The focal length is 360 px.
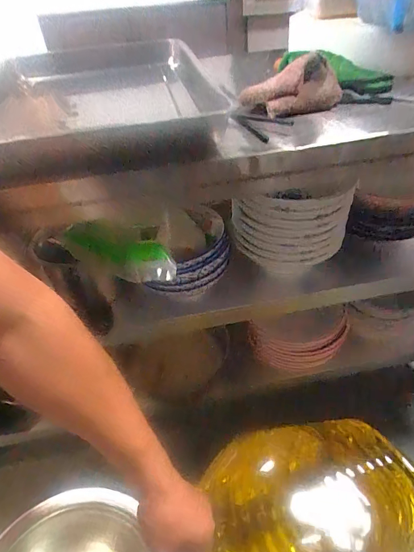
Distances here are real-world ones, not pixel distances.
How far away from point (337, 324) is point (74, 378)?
0.684 meters

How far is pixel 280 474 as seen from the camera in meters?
0.633

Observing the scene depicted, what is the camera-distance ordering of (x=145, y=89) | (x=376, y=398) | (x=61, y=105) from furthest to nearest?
1. (x=376, y=398)
2. (x=61, y=105)
3. (x=145, y=89)

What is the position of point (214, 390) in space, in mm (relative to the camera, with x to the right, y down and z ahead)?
(19, 276, 859)

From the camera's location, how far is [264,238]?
67.8 centimetres

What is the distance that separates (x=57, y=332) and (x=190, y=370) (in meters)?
0.529

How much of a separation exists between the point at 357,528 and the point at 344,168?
0.620 metres

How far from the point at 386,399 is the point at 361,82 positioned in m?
0.939

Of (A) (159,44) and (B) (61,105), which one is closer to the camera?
(A) (159,44)

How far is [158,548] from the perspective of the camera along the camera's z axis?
388 mm

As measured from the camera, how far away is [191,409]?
857 mm

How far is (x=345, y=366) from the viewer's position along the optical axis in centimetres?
100.3

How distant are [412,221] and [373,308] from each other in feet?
0.754

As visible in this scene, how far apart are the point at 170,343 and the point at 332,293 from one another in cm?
35.8

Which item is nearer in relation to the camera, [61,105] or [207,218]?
[207,218]

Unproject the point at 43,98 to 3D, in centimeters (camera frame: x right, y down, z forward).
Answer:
(-37.3, -40.4, 81.2)

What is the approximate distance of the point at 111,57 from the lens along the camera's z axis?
29.44 inches

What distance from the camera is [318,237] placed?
0.652m

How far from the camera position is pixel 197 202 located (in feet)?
2.107

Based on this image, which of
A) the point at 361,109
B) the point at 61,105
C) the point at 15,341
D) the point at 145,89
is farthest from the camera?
the point at 61,105

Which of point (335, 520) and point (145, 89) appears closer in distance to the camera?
point (335, 520)

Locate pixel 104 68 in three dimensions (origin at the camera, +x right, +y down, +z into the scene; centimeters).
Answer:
(-22.3, -45.2, 77.6)

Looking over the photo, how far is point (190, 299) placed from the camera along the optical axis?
2.342ft
